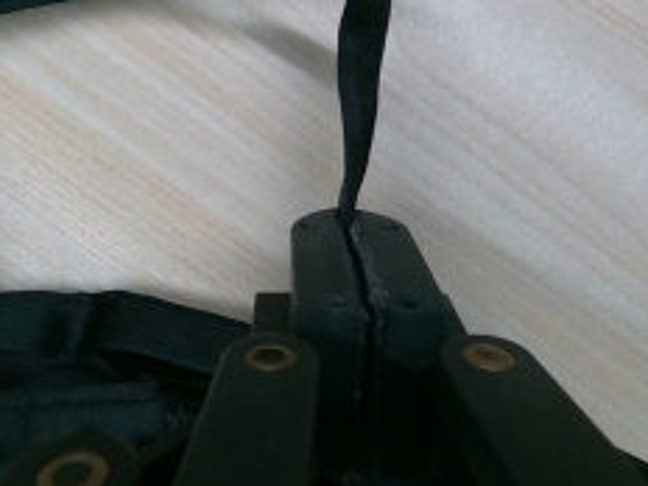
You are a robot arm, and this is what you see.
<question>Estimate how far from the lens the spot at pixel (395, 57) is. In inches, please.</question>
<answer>4.8 inches</answer>
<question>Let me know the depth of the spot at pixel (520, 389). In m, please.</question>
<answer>0.069 meters</answer>
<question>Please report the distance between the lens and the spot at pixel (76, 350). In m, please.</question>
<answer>0.093 meters</answer>
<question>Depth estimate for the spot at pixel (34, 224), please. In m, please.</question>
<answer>0.122 meters</answer>
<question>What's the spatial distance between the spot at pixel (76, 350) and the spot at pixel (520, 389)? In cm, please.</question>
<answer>6.5 centimeters</answer>
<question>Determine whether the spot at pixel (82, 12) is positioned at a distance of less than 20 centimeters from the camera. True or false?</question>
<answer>true</answer>
